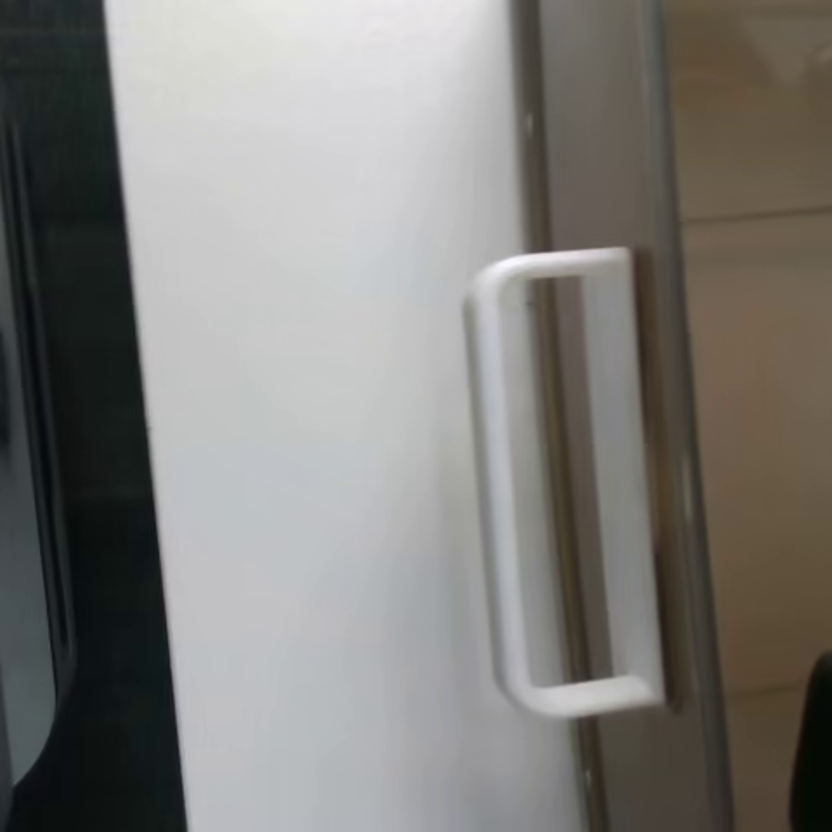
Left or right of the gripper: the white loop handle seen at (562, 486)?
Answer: right
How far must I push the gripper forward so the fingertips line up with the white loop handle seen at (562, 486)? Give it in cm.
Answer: roughly 14.9 centimetres
